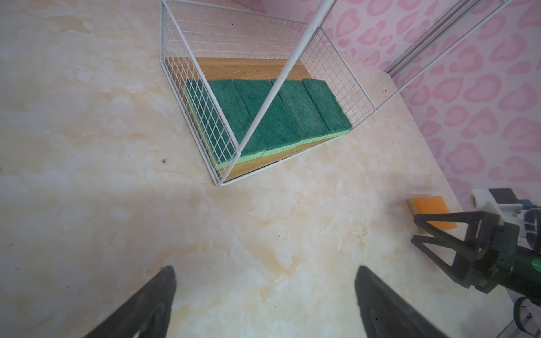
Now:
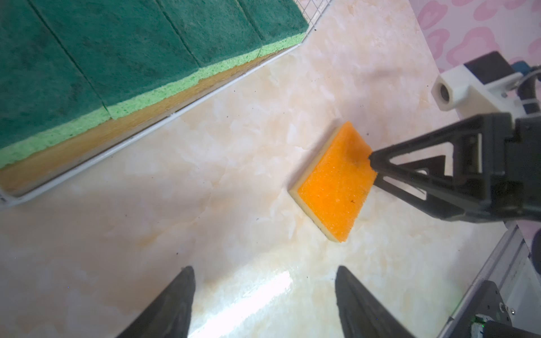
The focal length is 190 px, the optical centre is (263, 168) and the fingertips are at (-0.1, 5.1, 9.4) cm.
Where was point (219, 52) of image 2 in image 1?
[310, 134]
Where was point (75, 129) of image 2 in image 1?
[250, 158]
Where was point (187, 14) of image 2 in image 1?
[296, 115]
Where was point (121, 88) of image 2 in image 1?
[273, 144]
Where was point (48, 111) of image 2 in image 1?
[249, 148]
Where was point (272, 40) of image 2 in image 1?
[334, 132]
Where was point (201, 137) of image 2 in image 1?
[292, 175]
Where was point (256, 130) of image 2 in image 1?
[319, 178]
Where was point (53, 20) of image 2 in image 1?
[252, 113]
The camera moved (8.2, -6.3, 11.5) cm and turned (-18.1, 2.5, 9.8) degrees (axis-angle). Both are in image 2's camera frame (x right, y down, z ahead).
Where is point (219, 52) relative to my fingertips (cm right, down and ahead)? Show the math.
Match in image 1: (310, 134)
Lens distortion: small
Corrected for the turn = (310, 134) rotated by (18.1, -2.5, -9.8) degrees = (294, 59)
Parallax in x = 294 − 219 = 75 px
Pixels from centre = 294 − 263 = 31 px
Depth = (focal length × move right − pixels from centre × move ahead) / parallax = (190 × 8.2 − 31 × 11.5) / 75 = (1558 − 356.5) / 75 = 1201.5 / 75 = 16.0 cm
Right of the camera ≈ -3.7 cm
Down from the camera ≈ -9.2 cm
Offset = (right, down, depth) − fingertips = (-3.7, -9.2, 16.0) − (-0.1, 5.1, 9.4) = (-3.6, -14.3, 6.6) cm
Would closing now pinch that exact spot? no
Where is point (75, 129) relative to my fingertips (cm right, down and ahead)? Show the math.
Match in image 1: (250, 158)
Lens distortion: small
Corrected for the turn = (250, 158) rotated by (18.1, -2.5, -9.8) degrees = (233, 98)
Parallax in x = 233 − 75 = 158 px
Pixels from centre = 233 − 263 = -30 px
Depth = (focal length × move right − pixels from centre × move ahead) / parallax = (190 × 8.2 − (-30) × 11.5) / 158 = (1558 − (-345)) / 158 = 1903 / 158 = 12.0 cm
Right of the camera ≈ -11.9 cm
Down from the camera ≈ -2.3 cm
Offset = (right, down, depth) − fingertips = (-11.9, -2.3, 12.0) − (-0.1, 5.1, 9.4) = (-11.8, -7.4, 2.6) cm
Would closing now pinch that exact spot? no
